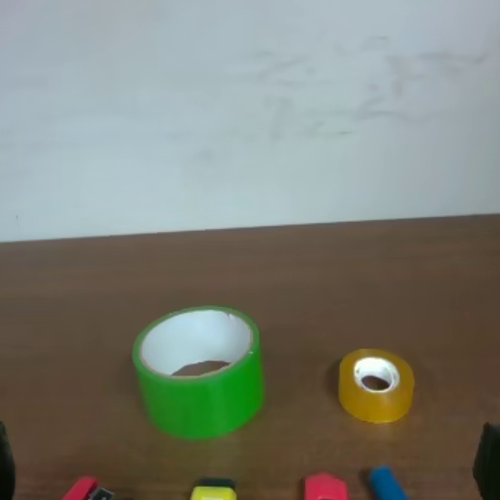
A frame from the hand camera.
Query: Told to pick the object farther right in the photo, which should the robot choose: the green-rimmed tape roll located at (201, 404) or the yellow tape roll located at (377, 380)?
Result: the yellow tape roll
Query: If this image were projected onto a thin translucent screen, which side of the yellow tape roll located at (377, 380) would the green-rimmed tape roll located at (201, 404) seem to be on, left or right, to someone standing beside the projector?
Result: left
